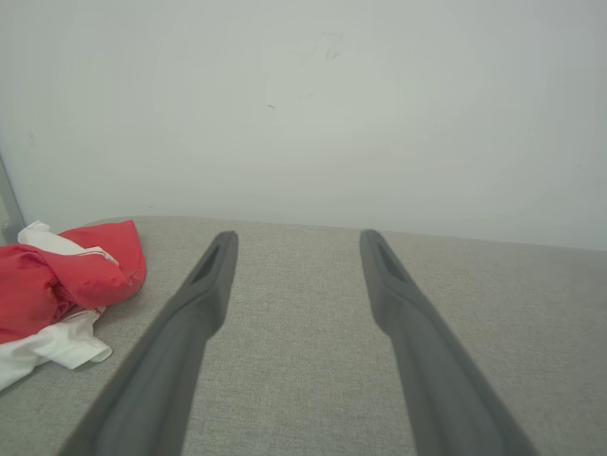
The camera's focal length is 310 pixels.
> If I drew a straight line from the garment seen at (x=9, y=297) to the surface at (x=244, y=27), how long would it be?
0.508 metres.
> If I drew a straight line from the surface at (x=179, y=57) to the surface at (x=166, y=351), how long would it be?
0.622 metres.
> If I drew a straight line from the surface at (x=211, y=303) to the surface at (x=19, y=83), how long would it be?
0.810 metres.
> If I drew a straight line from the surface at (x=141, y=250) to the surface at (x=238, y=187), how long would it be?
0.297 metres.
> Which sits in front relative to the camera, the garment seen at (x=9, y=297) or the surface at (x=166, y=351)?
The surface at (x=166, y=351).
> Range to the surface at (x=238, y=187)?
0.657 metres.
